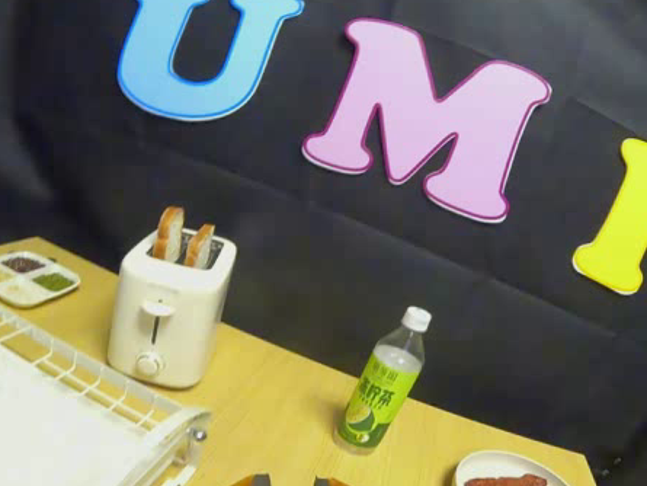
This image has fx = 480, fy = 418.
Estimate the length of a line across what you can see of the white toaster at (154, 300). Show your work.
Physical size: about 12.2 cm
Edge pixels: (117, 291), (220, 317)
Size in the image = sqrt((220 - 117)^2 + (317 - 291)^2) = 106 px
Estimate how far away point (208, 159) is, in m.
0.75
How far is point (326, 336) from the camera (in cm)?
81.8
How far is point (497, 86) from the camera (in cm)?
64.5
